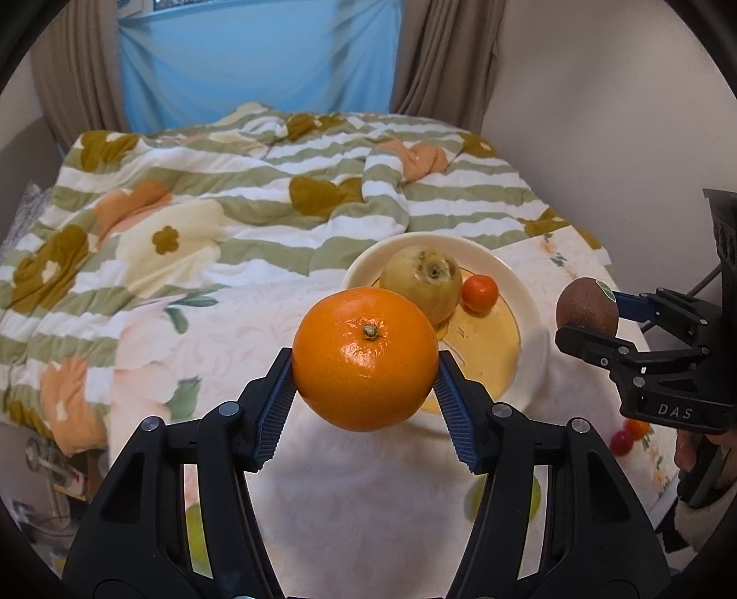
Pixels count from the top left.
Along the camera's depth axis, the large orange located at 364,352 relative to the plate located at 472,256 is closer.
Looking at the image, the large orange located at 364,352 is positioned relative to the plate located at 472,256 in this vertical direction: down.
